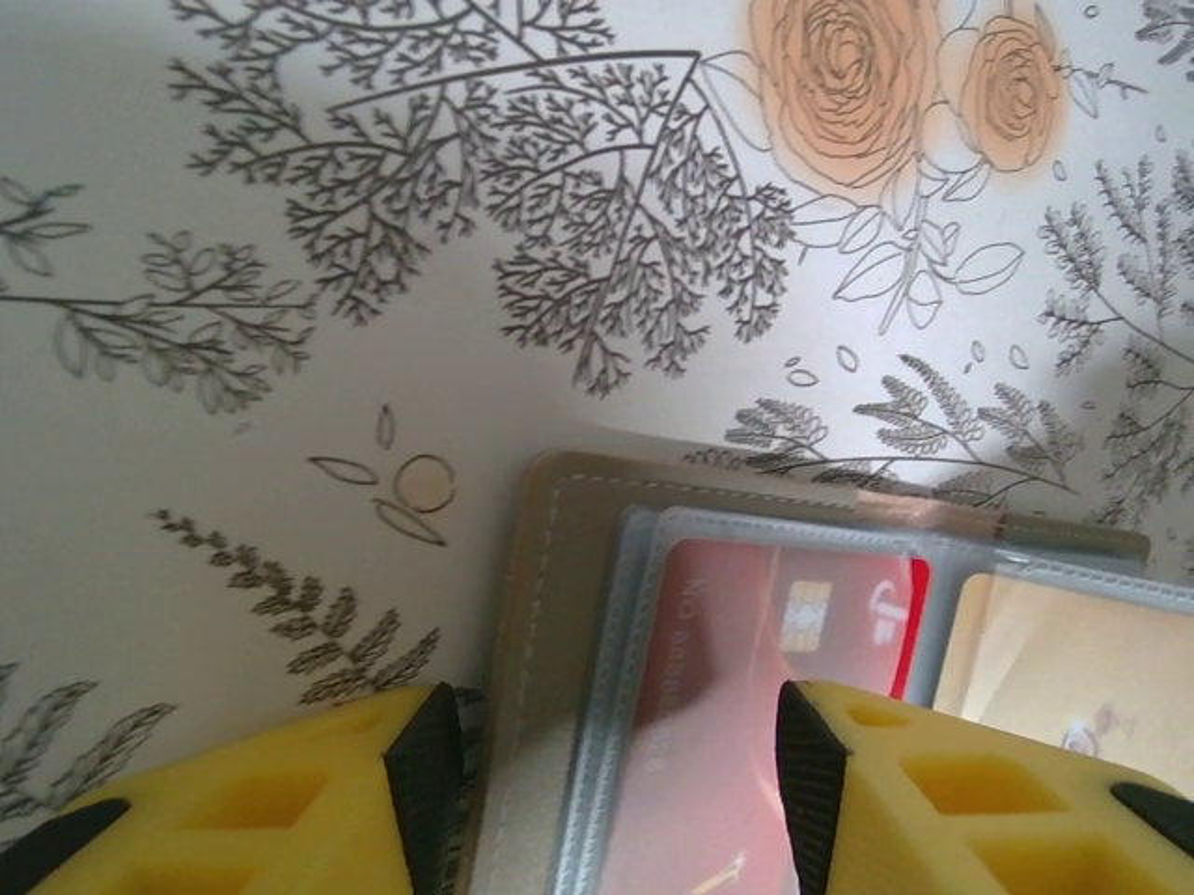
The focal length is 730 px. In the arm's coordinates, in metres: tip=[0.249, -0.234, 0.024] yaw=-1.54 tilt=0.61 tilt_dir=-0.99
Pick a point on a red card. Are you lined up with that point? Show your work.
Red card: at (752, 616)
Spot straight below the gripper: (611, 709)
Gap right in the picture ≈ 0.022 m
Gap up in the picture ≈ 0.008 m
Picture right, in the arm's axes = (cos(yaw), sin(yaw)) = (cos(-1.54), sin(-1.54)) = (0.031, -1.000)
Picture up, in the arm's axes = (-sin(yaw), cos(yaw)) = (1.000, 0.031)
Move = gap right · picture right + gap up · picture up = 0.022 · (0.031, -1.000) + 0.008 · (1.000, 0.031) = (0.009, -0.022) m
Goal = tip + move = (0.249, -0.234) + (0.009, -0.022) = (0.258, -0.256) m
Distance to move = √(0.009² + (-0.022)²) = 0.024 m
Lined up (within 0.02 m)? 0.024 ≥ 0.02, so no
